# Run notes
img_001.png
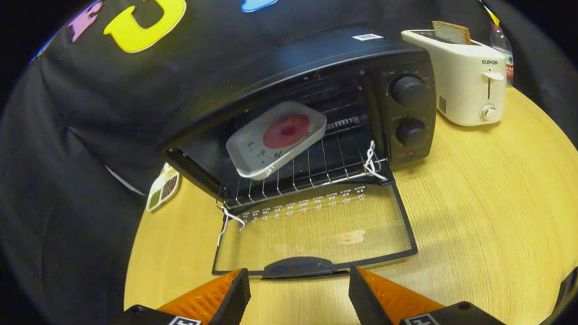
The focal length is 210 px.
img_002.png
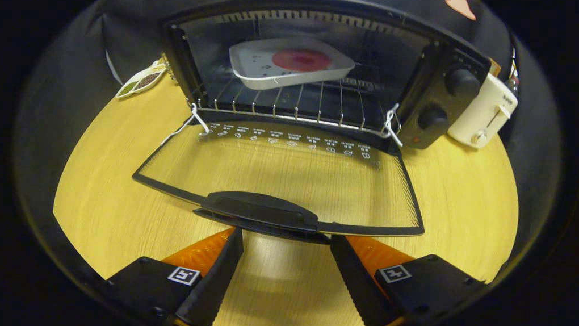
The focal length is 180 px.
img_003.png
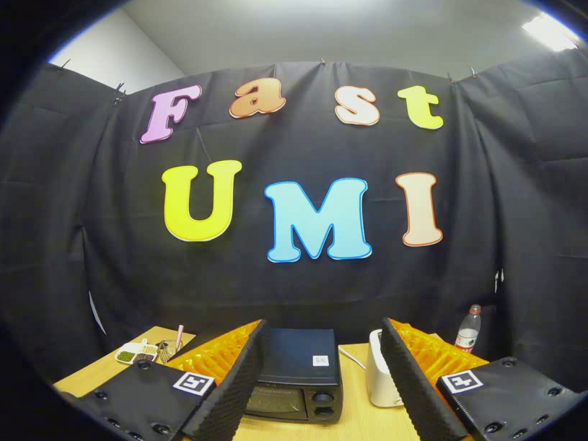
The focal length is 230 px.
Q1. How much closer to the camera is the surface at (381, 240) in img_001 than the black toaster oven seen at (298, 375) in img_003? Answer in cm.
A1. 9.6 centimeters.

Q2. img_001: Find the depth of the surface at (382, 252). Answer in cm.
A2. 19.1 centimeters.

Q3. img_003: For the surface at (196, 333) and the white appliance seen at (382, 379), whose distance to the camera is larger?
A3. The surface at (196, 333).

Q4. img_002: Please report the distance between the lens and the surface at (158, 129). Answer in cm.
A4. 22.6 centimeters.

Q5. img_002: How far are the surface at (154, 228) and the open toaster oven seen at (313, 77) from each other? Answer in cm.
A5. 27.1 centimeters.

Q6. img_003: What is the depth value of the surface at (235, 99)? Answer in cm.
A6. 81.6 centimeters.

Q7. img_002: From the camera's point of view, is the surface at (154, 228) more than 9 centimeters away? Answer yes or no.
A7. Yes.

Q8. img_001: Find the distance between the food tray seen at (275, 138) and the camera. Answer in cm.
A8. 31.6 centimeters.

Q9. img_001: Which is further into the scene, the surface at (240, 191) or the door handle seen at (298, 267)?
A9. The surface at (240, 191).

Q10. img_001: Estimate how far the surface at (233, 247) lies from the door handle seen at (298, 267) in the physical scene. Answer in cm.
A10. 11.7 centimeters.

